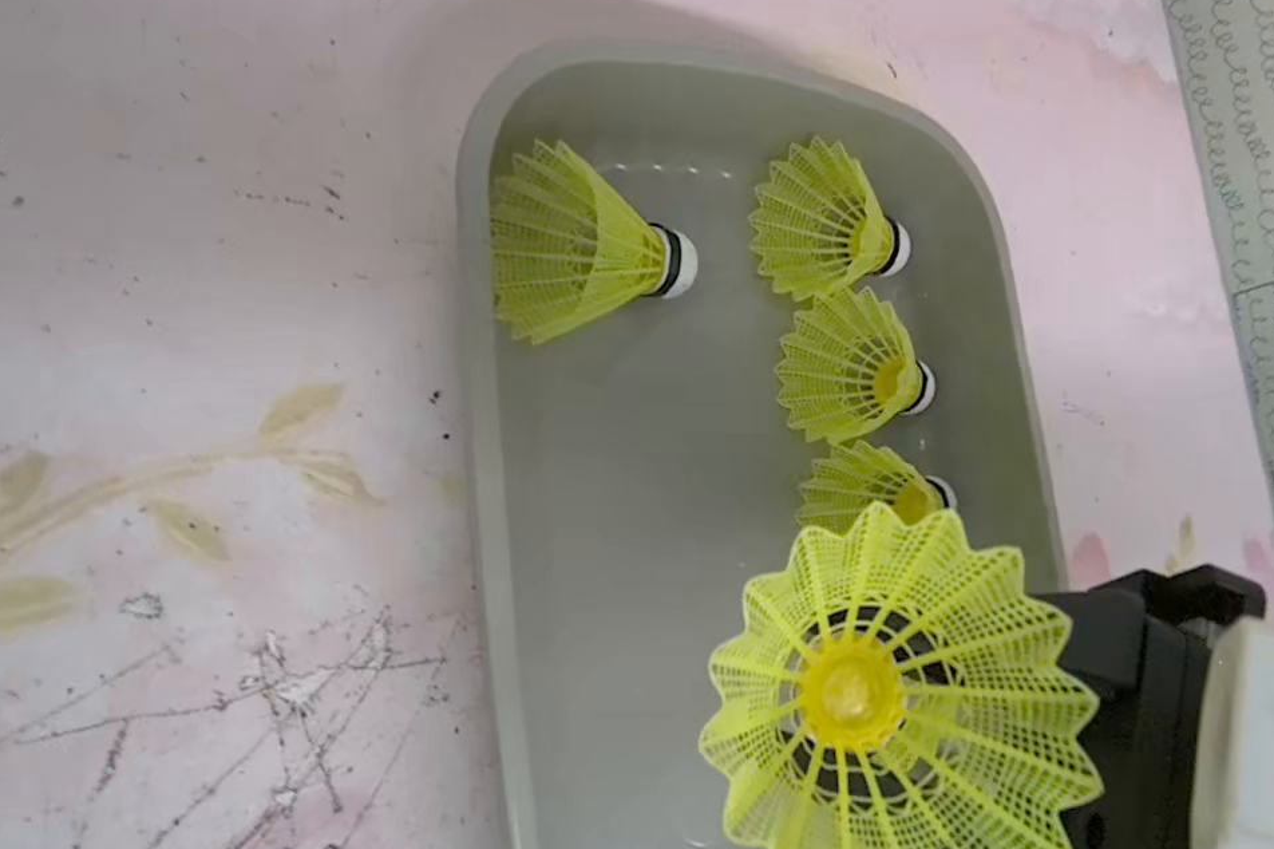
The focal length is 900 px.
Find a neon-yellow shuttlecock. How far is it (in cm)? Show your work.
Pixel: (897, 723)
Endpoints: (729, 782), (1065, 674)
Apparent span = sqrt((1065 - 729)**2 + (782 - 674)**2) = 353 px
True span ~ 5.9 cm
Depth = focal length * true span / apparent span = 900 * 5.9 / 353 = 15.0 cm
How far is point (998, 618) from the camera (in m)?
0.15
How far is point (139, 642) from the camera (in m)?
0.26
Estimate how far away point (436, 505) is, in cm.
31.3
